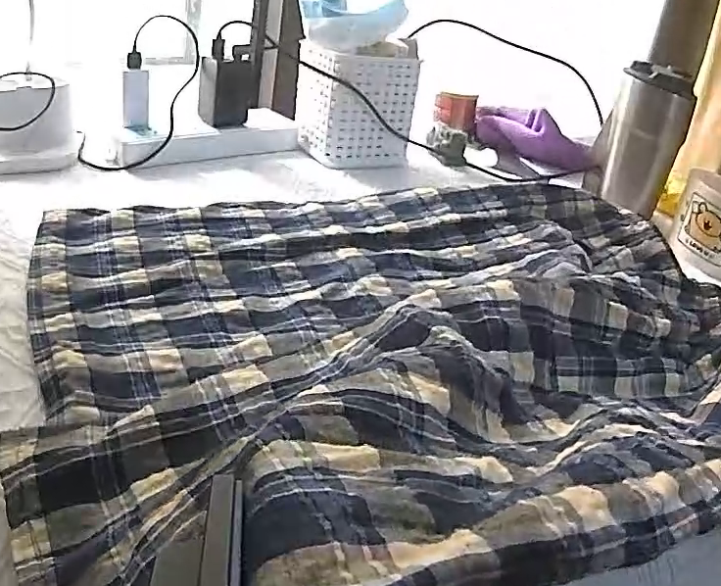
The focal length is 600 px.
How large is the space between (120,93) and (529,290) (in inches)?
16.75

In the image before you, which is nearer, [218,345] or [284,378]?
[284,378]

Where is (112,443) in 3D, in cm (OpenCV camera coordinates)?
(-9.1, 5.5, 20.4)

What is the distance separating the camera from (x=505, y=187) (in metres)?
0.503

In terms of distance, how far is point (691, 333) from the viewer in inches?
14.24

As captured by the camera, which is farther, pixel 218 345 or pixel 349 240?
pixel 349 240

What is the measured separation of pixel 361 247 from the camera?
0.431 metres

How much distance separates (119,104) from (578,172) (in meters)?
0.502

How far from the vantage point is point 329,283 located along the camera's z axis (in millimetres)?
373

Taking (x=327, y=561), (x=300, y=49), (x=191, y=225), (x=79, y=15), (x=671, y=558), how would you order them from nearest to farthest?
(x=327, y=561) → (x=671, y=558) → (x=191, y=225) → (x=79, y=15) → (x=300, y=49)

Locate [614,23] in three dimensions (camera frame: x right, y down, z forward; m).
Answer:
(0.438, -0.448, 0.873)

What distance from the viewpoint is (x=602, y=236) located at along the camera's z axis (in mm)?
495

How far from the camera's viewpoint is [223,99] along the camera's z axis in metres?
0.539

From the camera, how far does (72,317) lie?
0.977 ft

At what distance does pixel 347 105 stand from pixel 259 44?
0.166 metres

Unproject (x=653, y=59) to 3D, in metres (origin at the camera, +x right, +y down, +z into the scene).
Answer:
(0.475, -0.369, 0.823)

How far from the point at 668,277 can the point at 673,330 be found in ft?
0.386

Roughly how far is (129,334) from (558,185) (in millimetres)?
388

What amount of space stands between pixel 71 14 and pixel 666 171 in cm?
63.3

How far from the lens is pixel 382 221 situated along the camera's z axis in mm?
454

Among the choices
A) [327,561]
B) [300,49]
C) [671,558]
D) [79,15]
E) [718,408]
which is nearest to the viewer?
[327,561]

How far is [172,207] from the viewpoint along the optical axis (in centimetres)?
44.7

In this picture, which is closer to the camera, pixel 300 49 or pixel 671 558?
pixel 671 558
